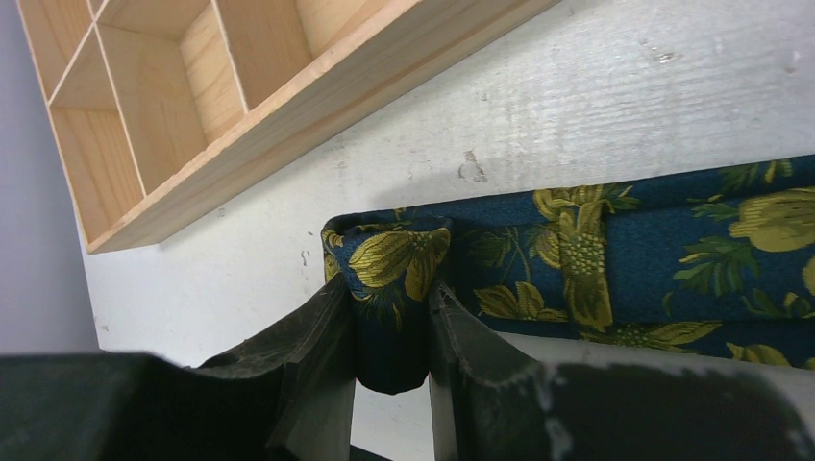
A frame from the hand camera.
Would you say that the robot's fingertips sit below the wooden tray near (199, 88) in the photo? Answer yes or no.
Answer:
yes
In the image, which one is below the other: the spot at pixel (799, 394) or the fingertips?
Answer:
the spot at pixel (799, 394)
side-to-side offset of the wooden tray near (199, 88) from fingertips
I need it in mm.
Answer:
129 millimeters to the left
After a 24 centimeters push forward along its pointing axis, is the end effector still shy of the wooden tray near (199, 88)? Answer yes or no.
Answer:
no
